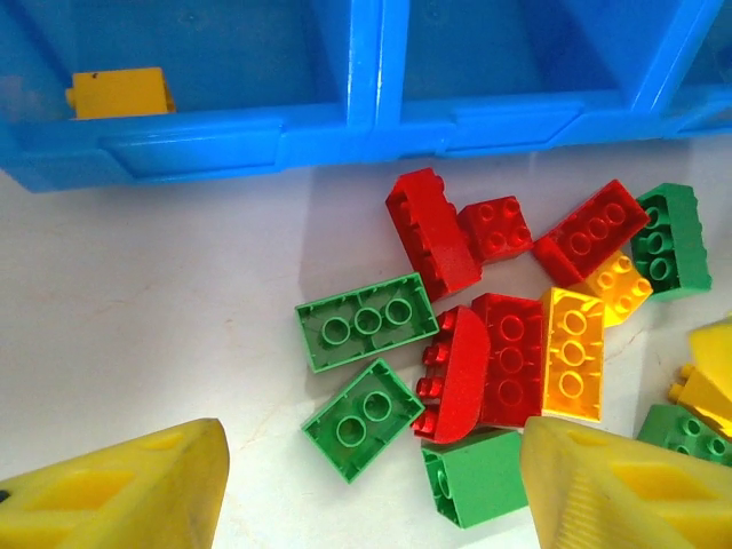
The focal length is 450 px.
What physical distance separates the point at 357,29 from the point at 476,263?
0.390 feet

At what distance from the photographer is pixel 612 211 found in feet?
0.851

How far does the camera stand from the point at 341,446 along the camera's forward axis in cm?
19.8

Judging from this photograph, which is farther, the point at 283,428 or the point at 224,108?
the point at 224,108

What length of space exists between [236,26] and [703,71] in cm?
33.2

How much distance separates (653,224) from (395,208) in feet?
0.519

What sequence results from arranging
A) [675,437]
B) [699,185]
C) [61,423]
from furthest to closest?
[699,185], [675,437], [61,423]

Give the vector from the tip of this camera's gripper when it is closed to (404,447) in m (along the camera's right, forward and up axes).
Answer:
(0.017, 0.129, -0.051)

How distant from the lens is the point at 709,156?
0.313m

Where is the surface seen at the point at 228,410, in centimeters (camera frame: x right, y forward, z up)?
(-6.5, 21.2, -6.4)

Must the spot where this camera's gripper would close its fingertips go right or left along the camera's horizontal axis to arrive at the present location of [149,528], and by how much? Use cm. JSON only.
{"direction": "left", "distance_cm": 3.3}

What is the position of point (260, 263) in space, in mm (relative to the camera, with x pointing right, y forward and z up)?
(-55, 233, 5)

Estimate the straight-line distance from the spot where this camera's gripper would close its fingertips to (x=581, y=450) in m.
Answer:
0.040

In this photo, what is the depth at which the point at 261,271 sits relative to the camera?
0.232 metres

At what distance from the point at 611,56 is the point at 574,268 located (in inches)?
4.54

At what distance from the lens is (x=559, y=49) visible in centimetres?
27.6

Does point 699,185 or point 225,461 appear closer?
point 225,461

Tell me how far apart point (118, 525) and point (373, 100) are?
176 mm

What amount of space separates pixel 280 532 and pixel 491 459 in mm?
101

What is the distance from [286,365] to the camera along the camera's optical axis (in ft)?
0.729

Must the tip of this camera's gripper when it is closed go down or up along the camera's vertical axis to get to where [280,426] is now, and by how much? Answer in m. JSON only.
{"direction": "down", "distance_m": 0.038}

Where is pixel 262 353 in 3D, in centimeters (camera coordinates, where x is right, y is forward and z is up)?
(-5.1, 22.2, -3.9)

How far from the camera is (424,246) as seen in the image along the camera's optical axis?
230 millimetres

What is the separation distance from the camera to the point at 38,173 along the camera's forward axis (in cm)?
18.4

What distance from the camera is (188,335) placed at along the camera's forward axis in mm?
217

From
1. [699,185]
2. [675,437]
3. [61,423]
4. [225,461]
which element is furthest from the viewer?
[699,185]

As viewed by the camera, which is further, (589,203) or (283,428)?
(589,203)
